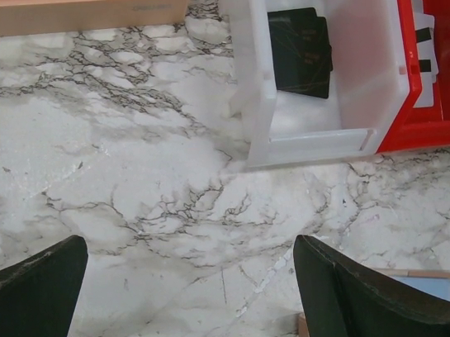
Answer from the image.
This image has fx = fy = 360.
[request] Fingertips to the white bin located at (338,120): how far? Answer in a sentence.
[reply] Right now, the white bin located at (338,120) is 24.9 cm from the gripper tips.
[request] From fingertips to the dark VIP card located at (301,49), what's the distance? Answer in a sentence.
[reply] The distance separating the dark VIP card located at (301,49) from the fingertips is 26.1 cm.
